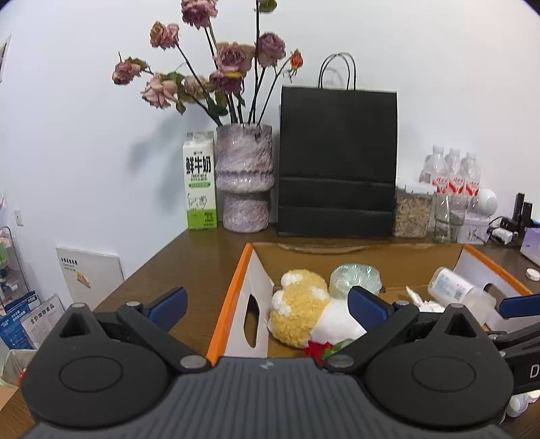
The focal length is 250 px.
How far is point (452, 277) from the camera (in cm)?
24.2
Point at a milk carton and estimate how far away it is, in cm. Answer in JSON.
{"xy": [199, 182], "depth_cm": 56.6}
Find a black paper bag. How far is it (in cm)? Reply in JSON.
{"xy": [338, 162], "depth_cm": 50.0}
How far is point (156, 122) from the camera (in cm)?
63.2
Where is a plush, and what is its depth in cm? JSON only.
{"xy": [304, 314], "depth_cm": 21.4}
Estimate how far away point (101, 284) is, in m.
0.84
